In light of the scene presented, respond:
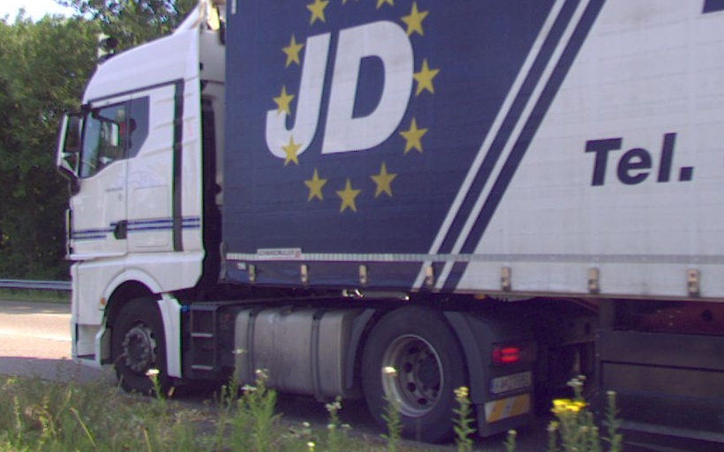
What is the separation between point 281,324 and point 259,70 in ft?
6.91

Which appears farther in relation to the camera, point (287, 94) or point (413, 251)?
point (287, 94)

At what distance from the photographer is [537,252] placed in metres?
5.60

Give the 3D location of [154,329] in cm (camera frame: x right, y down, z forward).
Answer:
(-197, 97, 870)

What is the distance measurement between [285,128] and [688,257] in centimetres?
366

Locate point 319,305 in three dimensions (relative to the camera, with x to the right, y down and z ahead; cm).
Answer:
(-37, 69, 805)

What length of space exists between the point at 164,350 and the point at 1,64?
117 ft

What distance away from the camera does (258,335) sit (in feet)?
24.7

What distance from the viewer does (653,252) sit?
5032 millimetres

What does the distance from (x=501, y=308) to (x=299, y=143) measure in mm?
2258

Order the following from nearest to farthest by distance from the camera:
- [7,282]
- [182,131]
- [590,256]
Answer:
[590,256]
[182,131]
[7,282]

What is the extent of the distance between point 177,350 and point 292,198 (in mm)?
2043

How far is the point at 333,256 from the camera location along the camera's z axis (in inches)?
272

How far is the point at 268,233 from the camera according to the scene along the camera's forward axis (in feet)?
24.3

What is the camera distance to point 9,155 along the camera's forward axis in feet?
131

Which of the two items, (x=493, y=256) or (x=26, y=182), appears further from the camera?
(x=26, y=182)

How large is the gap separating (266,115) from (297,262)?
1.25m

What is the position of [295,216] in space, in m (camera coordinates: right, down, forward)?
(-0.52, -0.07, 7.24)

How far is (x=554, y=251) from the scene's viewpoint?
550 centimetres

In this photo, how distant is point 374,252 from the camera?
658cm

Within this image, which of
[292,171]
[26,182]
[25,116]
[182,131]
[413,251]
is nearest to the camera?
[413,251]

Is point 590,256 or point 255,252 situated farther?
point 255,252

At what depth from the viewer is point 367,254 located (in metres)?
6.63
